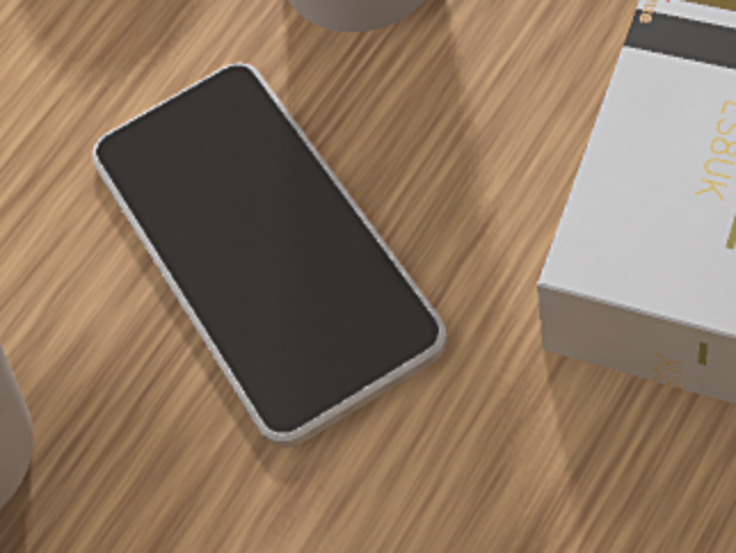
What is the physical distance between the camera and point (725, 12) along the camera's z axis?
20.45 inches

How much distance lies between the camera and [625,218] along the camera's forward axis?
0.488 m

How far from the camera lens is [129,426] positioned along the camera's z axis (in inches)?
20.68

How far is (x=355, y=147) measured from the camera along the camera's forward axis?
0.566m

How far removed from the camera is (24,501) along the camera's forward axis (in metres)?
0.517
